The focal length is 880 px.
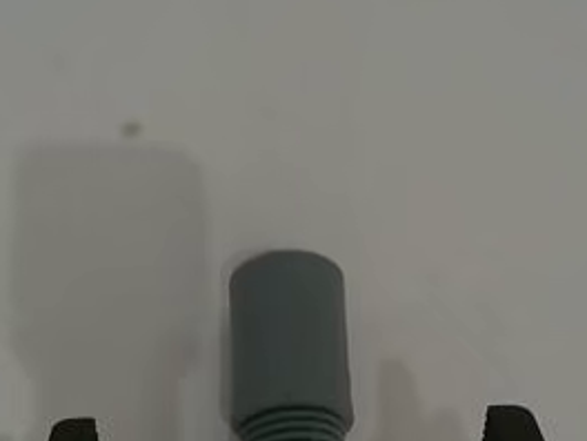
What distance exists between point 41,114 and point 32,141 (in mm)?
10

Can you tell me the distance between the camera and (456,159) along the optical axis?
291mm

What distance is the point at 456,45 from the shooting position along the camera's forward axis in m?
0.32

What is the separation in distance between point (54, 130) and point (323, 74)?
0.09 metres

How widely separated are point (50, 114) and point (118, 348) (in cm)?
8.3

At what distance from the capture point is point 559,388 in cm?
24.7

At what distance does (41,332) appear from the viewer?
0.23m

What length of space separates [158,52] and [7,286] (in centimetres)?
9.9

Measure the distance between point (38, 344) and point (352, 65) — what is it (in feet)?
0.47

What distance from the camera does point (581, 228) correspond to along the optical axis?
0.922 feet

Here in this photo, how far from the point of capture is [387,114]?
297 mm

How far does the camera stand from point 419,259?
0.27 m

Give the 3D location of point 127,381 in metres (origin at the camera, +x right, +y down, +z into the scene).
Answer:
(-0.044, 0.043, 0.228)

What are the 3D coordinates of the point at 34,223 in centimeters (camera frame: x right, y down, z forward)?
(-7.4, 0.1, 25.0)

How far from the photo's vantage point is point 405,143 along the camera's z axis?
0.29 meters

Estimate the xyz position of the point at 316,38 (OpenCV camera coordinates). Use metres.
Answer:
(0.008, -0.061, 0.311)

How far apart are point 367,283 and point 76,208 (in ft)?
0.29

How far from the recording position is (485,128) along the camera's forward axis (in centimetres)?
30.0
